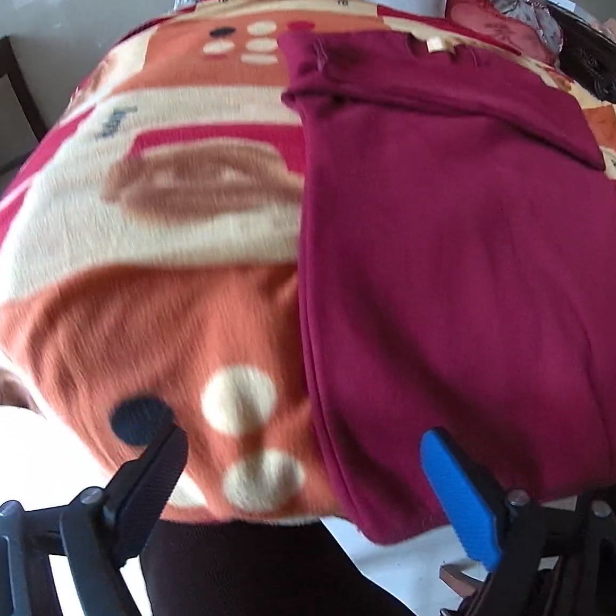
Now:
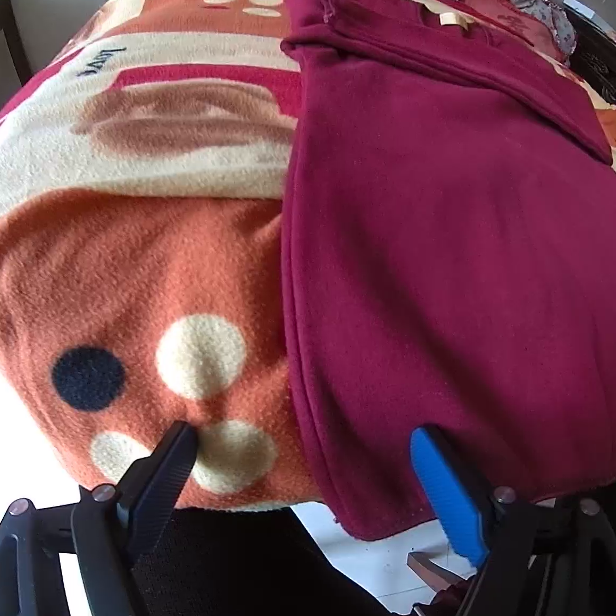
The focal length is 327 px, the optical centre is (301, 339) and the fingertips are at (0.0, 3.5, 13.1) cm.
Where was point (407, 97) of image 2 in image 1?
[401, 139]
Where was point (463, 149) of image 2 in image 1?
[455, 187]
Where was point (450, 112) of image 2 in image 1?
[443, 148]
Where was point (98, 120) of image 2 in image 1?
[124, 186]
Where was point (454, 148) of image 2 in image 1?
[446, 189]
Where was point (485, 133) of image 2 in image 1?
[476, 165]
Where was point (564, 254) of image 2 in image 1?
[557, 275]
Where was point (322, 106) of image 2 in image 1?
[324, 163]
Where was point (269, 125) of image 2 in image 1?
[279, 186]
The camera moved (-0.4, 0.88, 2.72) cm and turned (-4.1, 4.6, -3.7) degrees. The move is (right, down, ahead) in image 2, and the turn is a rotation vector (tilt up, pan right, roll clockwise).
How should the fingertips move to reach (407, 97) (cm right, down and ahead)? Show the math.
Match in image 1: (401, 139)
Lens distortion: too large to triangulate
Estimated depth ≈ 17.5 cm
Right of the camera ≈ 7.5 cm
Down from the camera ≈ -17.1 cm
From the fingertips = (right, down, depth) - fingertips = (7.5, -17.1, 17.5) - (0.0, 3.5, 13.1) = (7.5, -20.6, 4.4) cm
Between the fingers? no
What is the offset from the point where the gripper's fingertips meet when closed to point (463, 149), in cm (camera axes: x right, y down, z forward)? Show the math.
Match in image 1: (455, 187)
Lens distortion: too large to triangulate
Estimated depth ≈ 15.9 cm
Right of the camera ≈ 10.0 cm
Down from the camera ≈ -11.8 cm
From the fingertips = (right, down, depth) - fingertips = (10.0, -11.8, 15.9) - (0.0, 3.5, 13.1) = (10.0, -15.3, 2.8) cm
Between the fingers? no
